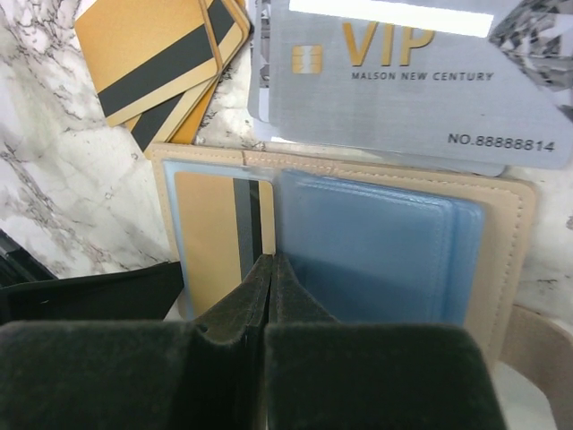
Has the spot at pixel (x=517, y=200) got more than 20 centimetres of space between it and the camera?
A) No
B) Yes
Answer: A
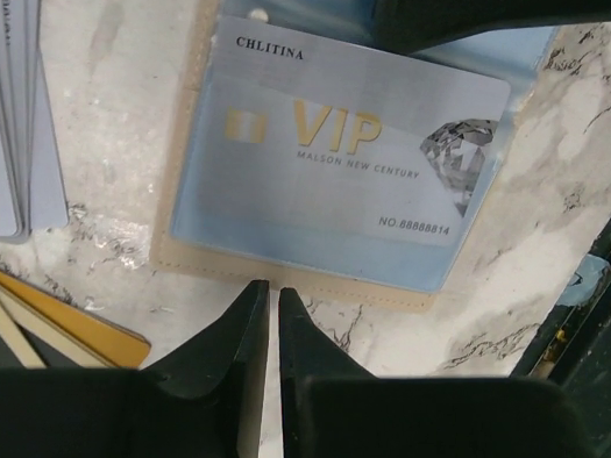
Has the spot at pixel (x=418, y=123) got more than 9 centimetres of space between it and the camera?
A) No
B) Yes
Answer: B
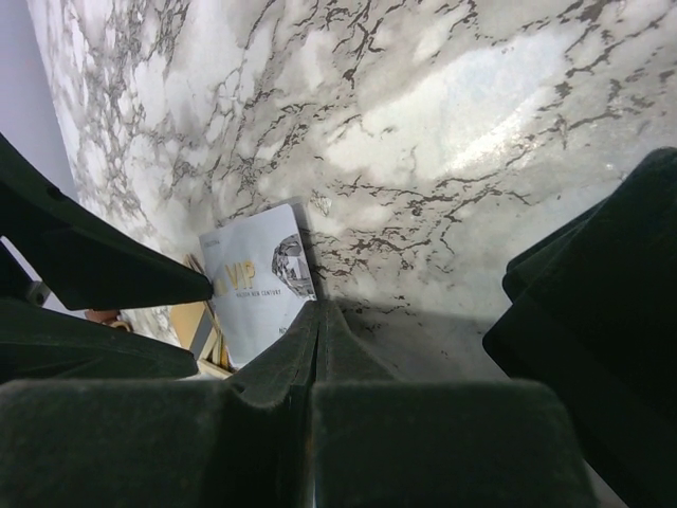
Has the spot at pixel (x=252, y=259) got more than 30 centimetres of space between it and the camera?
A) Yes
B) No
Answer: B
